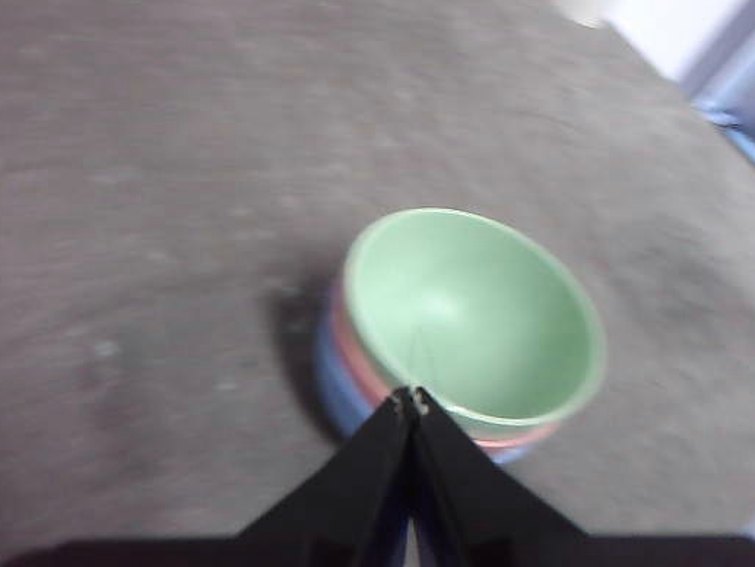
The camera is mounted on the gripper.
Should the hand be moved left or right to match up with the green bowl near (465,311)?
Easy: right.
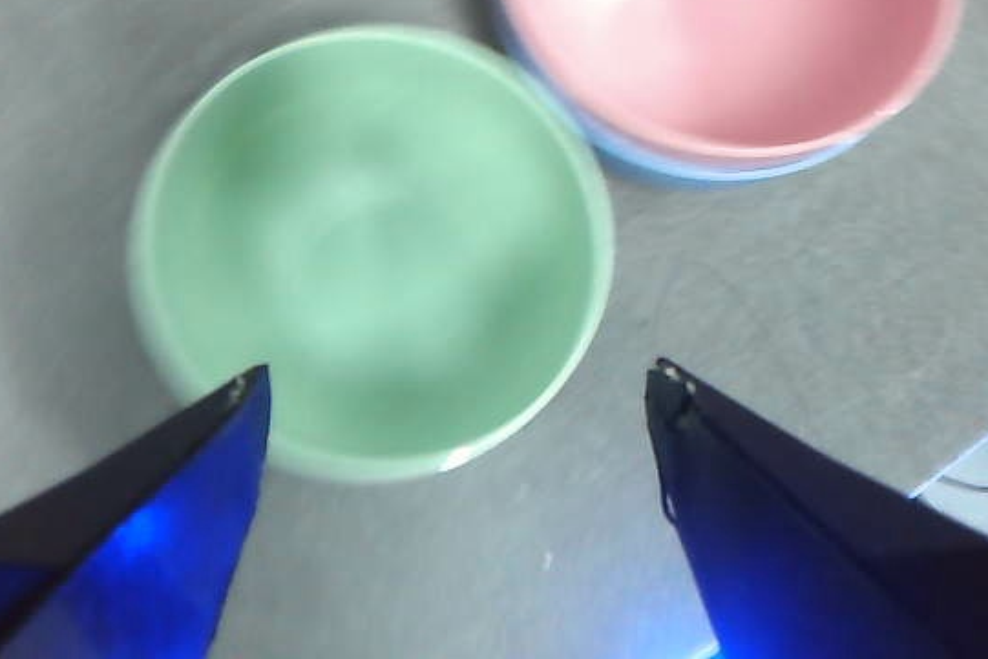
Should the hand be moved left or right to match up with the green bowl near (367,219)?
Easy: left.
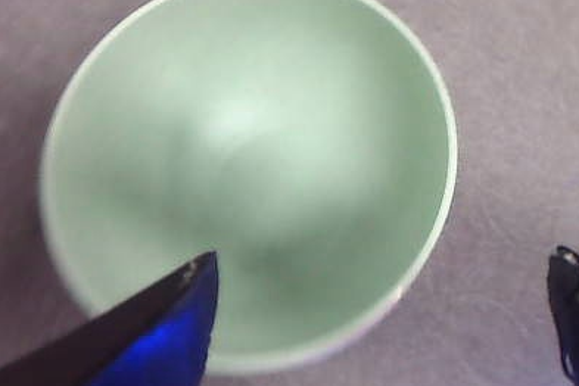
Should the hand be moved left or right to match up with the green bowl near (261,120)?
Easy: left.
